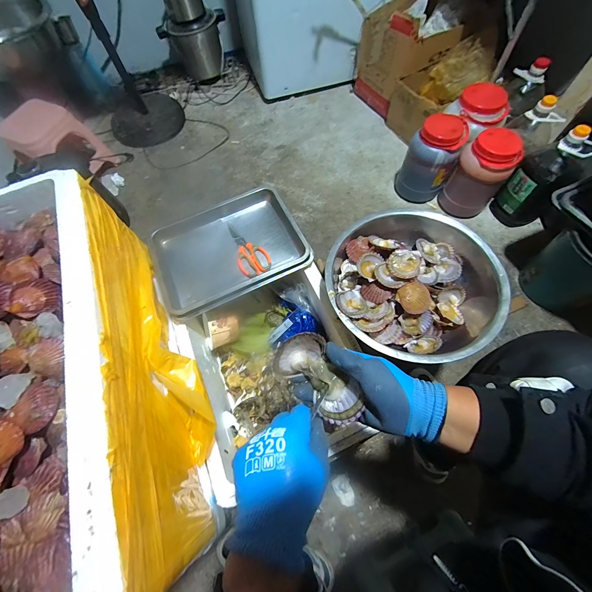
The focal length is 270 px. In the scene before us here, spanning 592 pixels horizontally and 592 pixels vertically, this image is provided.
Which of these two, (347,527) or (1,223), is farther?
(347,527)

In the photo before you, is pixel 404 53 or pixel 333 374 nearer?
pixel 333 374

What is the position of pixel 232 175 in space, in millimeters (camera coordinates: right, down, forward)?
(-297, -562, 1280)

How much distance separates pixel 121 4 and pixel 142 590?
2133 millimetres

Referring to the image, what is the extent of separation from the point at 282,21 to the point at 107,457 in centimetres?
170.2

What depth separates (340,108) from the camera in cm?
148.0

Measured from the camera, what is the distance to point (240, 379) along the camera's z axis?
0.811 meters

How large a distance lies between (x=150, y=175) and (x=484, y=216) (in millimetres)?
1445

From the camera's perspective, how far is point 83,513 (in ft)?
0.917

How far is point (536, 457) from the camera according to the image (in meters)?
0.276

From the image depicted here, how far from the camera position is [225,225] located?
800mm

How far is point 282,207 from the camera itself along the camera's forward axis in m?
0.774

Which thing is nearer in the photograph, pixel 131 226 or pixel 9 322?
pixel 9 322

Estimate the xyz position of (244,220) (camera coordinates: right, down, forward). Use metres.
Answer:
(-0.152, -0.222, 0.808)

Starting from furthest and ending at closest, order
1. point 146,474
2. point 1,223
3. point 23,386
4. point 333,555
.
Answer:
point 333,555
point 1,223
point 23,386
point 146,474

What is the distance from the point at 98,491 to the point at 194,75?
192.2 centimetres

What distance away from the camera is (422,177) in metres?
1.057

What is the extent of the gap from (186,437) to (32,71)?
5.328 feet

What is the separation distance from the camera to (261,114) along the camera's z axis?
4.947 ft

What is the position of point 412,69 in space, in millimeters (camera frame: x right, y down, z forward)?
(513, -995, 1202)

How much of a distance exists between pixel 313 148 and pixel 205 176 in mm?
531

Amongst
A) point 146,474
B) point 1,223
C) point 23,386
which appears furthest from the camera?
point 1,223

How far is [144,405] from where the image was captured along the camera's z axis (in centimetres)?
41.0
